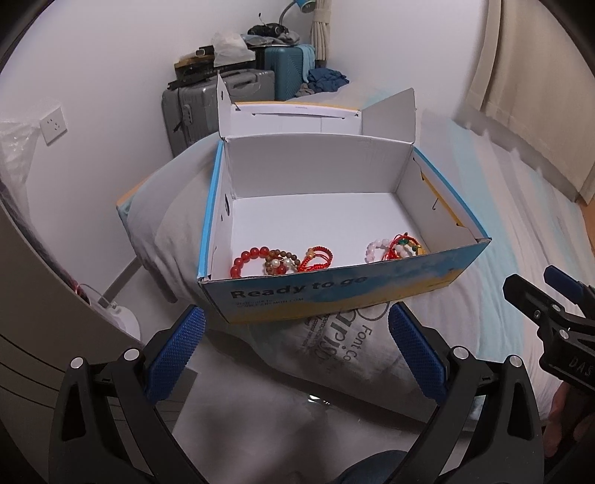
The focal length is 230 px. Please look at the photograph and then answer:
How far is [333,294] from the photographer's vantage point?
0.227 metres

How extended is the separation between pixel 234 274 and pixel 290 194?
0.614 feet

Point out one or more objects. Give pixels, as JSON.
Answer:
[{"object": "pink bead bracelet", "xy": [379, 244]}, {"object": "grey curved panel", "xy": [30, 298]}, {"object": "red cord bracelet", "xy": [316, 258]}, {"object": "red bead bracelet", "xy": [244, 258]}, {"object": "wall socket", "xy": [54, 125]}, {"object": "brown bead bracelet", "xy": [281, 261]}]

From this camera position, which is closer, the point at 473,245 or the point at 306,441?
the point at 473,245

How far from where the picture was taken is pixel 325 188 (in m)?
0.409

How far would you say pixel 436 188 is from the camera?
314 millimetres

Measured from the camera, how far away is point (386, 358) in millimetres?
274

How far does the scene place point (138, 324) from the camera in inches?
28.00

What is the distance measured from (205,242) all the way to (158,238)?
0.799ft

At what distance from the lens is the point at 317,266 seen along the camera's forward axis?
312 mm

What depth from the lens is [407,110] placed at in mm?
351

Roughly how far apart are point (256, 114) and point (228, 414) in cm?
89.0

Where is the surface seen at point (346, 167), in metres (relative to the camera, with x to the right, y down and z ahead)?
(0.087, -0.135, 0.377)

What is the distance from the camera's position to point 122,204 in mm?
430

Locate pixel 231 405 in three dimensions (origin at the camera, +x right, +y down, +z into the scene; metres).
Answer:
(-0.213, 0.532, 0.603)

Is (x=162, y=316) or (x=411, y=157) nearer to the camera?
(x=411, y=157)

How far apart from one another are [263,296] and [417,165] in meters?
0.347

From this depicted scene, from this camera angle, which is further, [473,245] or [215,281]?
[473,245]
